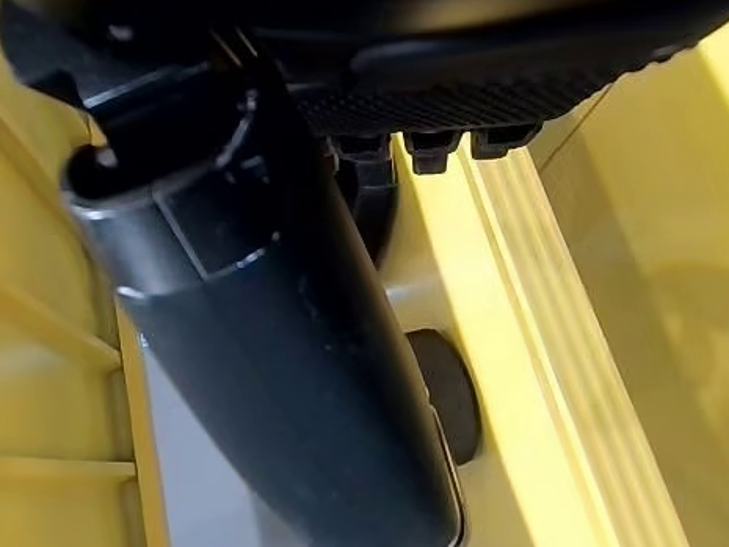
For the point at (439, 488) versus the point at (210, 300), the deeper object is the point at (439, 488).
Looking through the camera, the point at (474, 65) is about 55 mm away.
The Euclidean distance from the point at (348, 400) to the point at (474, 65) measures 44 mm.
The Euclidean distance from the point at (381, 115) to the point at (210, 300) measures 38 mm.
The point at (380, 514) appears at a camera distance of 75 mm.
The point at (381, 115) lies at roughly 73 mm from the camera.
